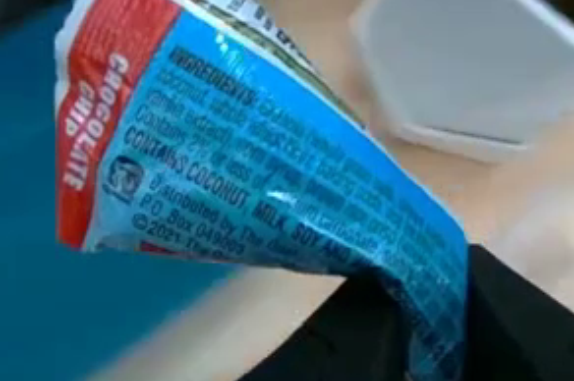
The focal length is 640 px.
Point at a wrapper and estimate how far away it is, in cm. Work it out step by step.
Pixel: (227, 167)
Endpoints: (55, 41), (462, 333)
Apparent size = sqrt((462 - 55)**2 + (333 - 41)**2) = 501 px
True size ~ 6.7 cm
Depth = focal length * true size / apparent size = 640 * 6.7 / 501 = 8.6 cm
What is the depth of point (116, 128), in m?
0.077
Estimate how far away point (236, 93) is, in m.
0.077
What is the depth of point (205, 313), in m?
0.294
